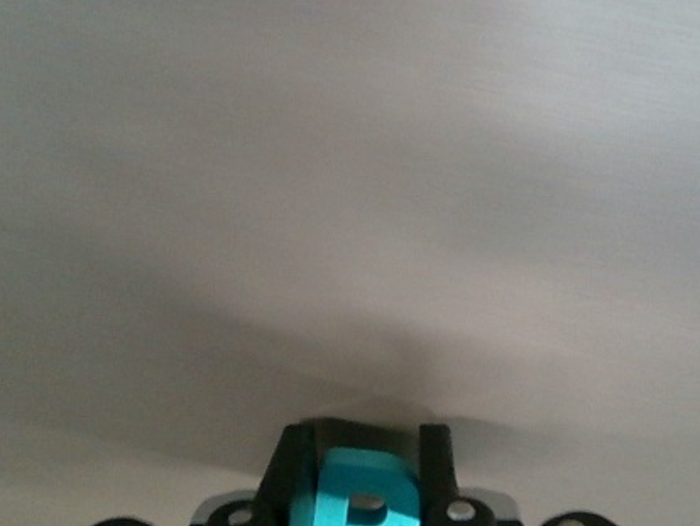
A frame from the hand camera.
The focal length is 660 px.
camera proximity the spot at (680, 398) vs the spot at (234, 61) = The spot at (234, 61).
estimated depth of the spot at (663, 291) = 147mm.
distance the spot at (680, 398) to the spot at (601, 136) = 70mm.
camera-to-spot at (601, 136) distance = 135mm.
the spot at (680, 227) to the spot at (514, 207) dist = 38mm.
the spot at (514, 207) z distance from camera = 141mm.
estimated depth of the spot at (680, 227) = 141mm.
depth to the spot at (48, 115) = 140mm.
